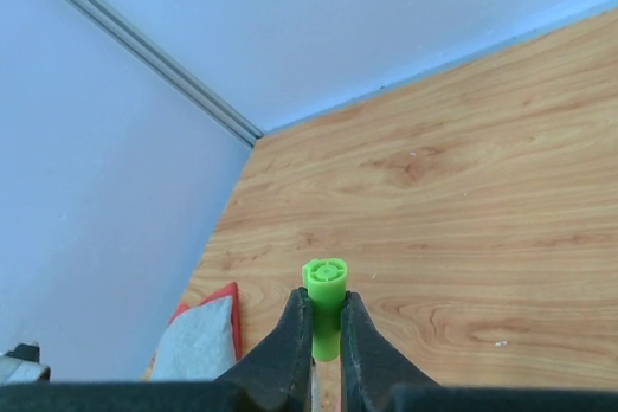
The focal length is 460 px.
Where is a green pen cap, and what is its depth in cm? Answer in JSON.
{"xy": [324, 276], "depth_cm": 13.1}
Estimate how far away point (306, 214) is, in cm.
64.4
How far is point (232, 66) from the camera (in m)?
0.785
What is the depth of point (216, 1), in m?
0.662
